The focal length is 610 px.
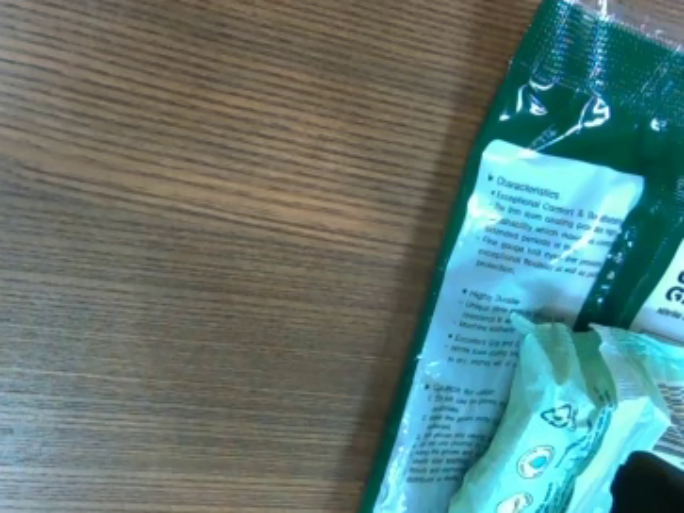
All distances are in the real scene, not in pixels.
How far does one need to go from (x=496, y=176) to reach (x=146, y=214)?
10.3 centimetres

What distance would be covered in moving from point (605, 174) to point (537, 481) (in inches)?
3.74

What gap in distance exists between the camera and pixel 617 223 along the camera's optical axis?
19.4 cm

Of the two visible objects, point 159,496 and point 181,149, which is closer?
point 181,149

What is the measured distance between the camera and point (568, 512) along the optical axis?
0.195 metres

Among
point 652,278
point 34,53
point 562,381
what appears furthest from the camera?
point 652,278

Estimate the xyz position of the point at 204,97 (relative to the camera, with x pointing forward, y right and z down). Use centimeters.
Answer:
(16.8, -3.8, -4.4)

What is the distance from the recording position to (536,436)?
18.1 cm

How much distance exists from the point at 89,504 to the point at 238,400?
63 mm

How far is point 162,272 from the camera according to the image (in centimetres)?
18.0

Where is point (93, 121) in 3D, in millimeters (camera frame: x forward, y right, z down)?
(163, -68, -37)

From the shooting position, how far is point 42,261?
0.562 feet

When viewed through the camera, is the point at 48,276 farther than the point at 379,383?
No

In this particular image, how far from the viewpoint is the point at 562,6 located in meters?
0.176

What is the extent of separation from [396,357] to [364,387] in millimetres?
15

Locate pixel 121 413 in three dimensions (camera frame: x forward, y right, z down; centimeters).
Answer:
(19.1, -7.1, 5.1)

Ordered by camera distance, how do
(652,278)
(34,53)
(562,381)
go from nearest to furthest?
(34,53), (562,381), (652,278)

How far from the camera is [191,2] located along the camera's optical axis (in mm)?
161

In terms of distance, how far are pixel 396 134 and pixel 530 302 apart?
67 mm

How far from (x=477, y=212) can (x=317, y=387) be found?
0.076 metres

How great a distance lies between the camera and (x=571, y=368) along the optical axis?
0.182 metres

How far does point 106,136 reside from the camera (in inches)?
6.51

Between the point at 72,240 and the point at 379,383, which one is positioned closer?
the point at 72,240
